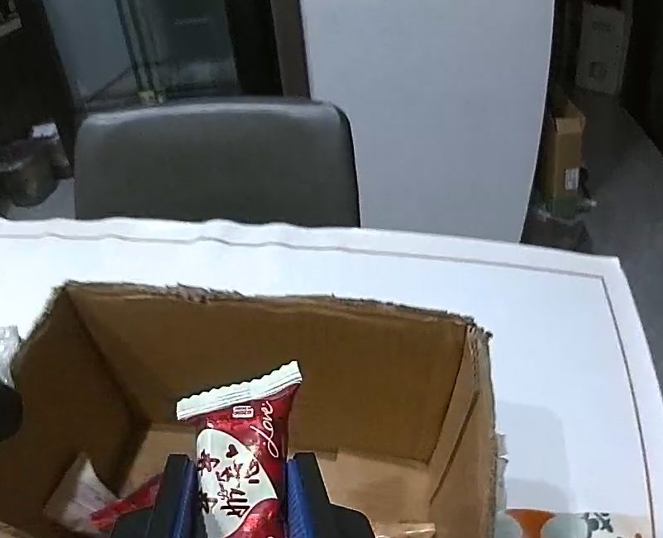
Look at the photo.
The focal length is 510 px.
(1) Find out if the red heart-print snack packet located at (241, 482) is farther than 20 cm from the camera
[A] Yes
[B] No
Solution: B
(2) Depth estimate for pixel (620, 173), please.
[A] 214.7 cm
[B] 328.9 cm
Solution: A
(3) ok so pixel (399, 530) and pixel (650, 487), which one is further away from the camera in this shot
[A] pixel (399, 530)
[B] pixel (650, 487)
Solution: B
(4) Who is nearer to the camera, pixel (641, 112) or pixel (387, 234)?
[A] pixel (641, 112)
[B] pixel (387, 234)
Solution: B
